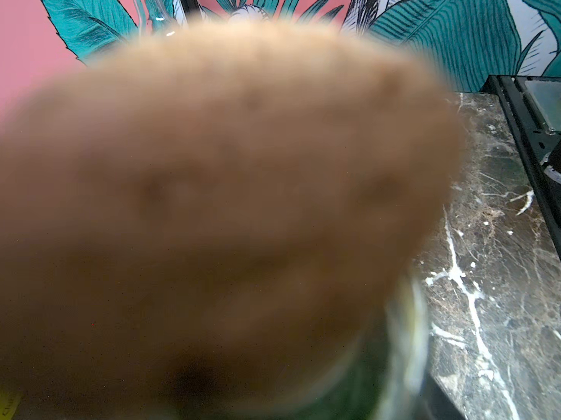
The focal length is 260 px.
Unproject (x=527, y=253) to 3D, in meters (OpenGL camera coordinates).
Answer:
(0.290, -0.048, -0.277)

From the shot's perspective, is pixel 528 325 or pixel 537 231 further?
pixel 537 231

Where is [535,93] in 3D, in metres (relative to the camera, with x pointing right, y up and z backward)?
(0.512, 0.218, -0.459)

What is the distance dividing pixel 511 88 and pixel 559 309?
18.20 inches

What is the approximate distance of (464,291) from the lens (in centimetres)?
26.4

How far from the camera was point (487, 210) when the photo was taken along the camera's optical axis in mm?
320

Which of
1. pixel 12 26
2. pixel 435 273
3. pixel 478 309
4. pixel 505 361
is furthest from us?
pixel 12 26

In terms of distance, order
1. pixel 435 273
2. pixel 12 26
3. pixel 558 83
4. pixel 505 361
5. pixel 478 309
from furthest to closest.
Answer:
pixel 558 83
pixel 12 26
pixel 435 273
pixel 478 309
pixel 505 361

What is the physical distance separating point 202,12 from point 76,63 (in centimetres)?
34.4

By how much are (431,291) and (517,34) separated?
0.556 metres

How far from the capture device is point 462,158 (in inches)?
15.18

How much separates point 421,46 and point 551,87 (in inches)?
10.53

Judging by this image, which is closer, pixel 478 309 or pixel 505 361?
pixel 505 361

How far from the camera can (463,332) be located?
0.243 metres

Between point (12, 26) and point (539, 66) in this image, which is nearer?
point (12, 26)

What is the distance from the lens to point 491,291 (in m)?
0.260

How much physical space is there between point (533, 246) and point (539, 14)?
463mm

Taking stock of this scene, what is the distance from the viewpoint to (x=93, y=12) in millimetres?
488

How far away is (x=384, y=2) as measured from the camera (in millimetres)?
506

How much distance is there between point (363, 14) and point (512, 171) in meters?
0.430

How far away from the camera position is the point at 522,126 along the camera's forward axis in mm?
408

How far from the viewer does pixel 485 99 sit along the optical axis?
0.472 m

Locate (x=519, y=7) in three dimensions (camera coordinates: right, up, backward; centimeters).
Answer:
(45.9, 36.4, -43.3)
